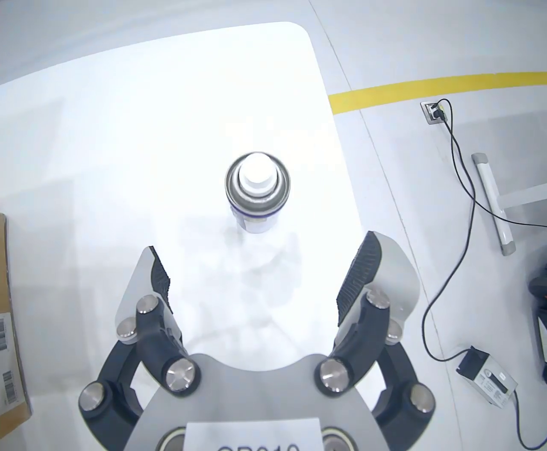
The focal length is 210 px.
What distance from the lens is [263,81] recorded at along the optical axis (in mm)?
250

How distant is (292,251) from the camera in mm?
231

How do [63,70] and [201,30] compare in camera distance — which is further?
[201,30]

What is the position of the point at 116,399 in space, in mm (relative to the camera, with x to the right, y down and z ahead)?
(-49, 54, 63)

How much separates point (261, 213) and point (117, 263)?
7.07 inches

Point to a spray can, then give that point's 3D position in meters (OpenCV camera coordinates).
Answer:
(258,195), at (-0.007, -0.021, 0.135)

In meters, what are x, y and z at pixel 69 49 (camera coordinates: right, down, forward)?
(-0.929, -0.844, 0.833)

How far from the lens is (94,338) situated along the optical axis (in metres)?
0.208

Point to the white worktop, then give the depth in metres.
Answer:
(128, 127), 0.233 metres

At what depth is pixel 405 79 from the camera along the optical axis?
956 millimetres

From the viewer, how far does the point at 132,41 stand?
864 mm

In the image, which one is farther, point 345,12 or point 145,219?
point 345,12

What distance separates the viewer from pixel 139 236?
222 mm

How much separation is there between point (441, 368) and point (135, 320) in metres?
1.109

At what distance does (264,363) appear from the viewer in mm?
215

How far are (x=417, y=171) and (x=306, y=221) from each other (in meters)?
0.922

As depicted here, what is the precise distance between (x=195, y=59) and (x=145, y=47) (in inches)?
2.67

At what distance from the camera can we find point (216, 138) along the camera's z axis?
239 mm

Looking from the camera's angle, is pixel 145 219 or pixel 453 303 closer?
pixel 145 219
